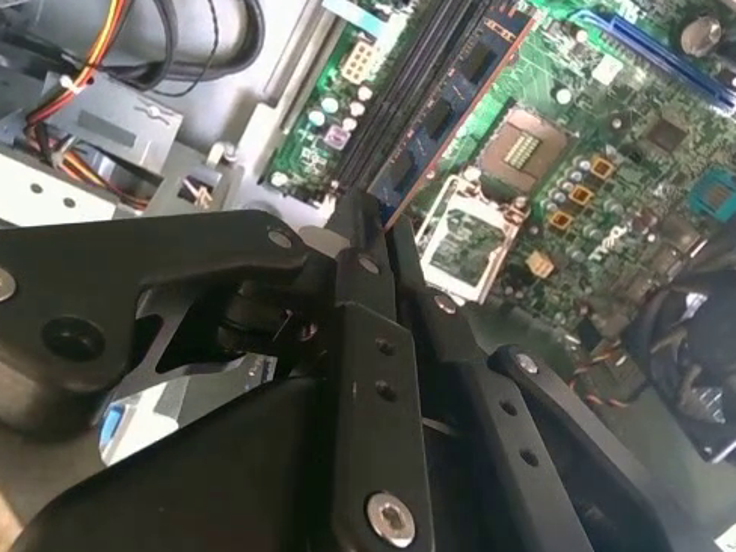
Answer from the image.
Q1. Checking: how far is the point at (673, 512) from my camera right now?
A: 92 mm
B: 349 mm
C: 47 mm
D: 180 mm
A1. A

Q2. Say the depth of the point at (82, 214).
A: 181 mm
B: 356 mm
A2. A

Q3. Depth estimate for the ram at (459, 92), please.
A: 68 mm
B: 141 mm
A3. B

